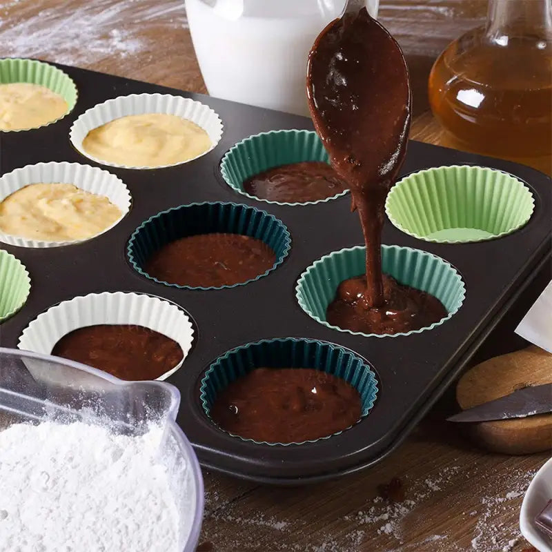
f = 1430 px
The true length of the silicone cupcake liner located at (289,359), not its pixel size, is 65 millimetres.
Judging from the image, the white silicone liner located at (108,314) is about 68 millimetres long.
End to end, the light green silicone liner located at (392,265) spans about 69 millimetres.
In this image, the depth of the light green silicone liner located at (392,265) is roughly 615 millimetres.
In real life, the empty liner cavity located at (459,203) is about 68 millimetres long.
